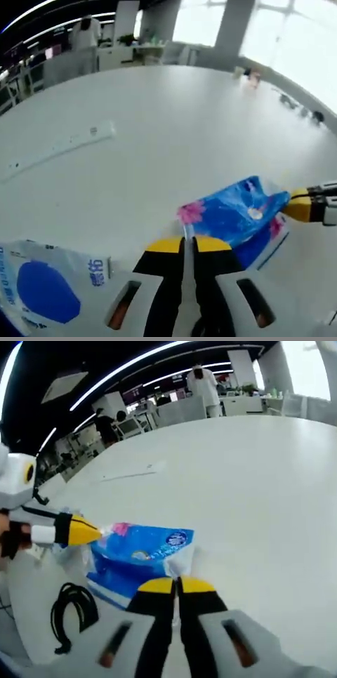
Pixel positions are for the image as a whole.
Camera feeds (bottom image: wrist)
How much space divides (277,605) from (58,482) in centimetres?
241.5

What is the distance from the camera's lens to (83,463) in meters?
4.483

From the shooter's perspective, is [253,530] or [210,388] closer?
[253,530]

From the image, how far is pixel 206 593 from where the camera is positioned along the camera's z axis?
86mm

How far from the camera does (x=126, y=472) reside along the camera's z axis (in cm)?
43.2

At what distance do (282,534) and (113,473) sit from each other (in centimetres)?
49.9

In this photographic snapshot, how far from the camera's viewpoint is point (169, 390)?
235.2cm

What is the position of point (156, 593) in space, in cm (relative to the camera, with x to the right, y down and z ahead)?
(-0.8, 5.6, 8.7)

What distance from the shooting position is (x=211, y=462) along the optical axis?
0.309 meters

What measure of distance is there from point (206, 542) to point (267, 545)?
7.5 cm

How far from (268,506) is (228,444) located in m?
0.257

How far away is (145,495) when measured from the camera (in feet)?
0.977

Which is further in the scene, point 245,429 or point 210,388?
point 210,388

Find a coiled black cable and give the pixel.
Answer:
[71,610]

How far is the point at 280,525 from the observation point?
5.69 inches

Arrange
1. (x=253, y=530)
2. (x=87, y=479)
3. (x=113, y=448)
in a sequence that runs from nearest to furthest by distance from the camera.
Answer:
(x=253, y=530), (x=87, y=479), (x=113, y=448)

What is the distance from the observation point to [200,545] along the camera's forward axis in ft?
0.561

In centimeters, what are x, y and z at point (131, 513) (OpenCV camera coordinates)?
(-6.8, 0.7, 26.7)
